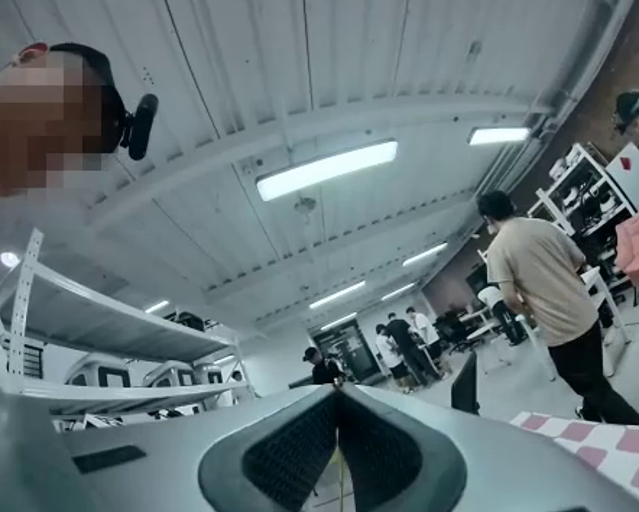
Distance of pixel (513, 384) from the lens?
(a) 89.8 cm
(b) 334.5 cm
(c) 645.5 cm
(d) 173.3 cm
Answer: (d)
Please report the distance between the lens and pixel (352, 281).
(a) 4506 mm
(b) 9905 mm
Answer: (a)
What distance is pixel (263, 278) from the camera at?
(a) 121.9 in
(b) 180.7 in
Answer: (a)
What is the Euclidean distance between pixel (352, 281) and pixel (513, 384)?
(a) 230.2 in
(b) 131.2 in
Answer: (b)
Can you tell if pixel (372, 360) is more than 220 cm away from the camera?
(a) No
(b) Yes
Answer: (b)
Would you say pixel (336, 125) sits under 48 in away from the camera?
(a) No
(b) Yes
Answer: (a)
